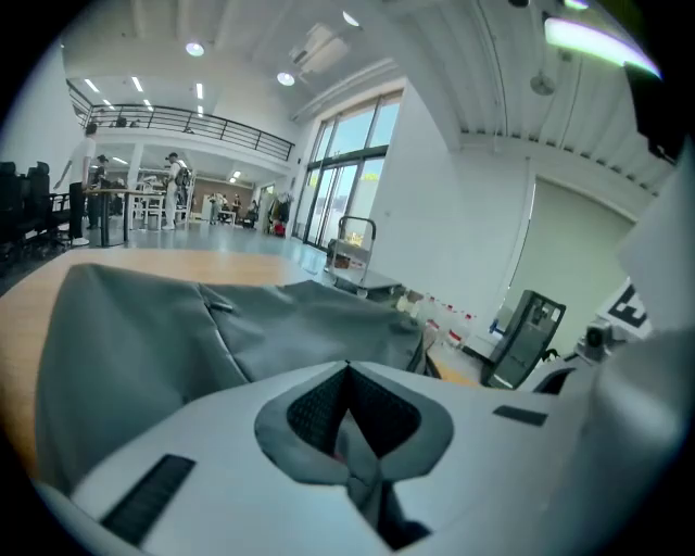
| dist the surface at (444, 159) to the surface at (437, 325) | 251 cm. |
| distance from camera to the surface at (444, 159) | 197 cm. |
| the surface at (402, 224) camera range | 256 cm. |
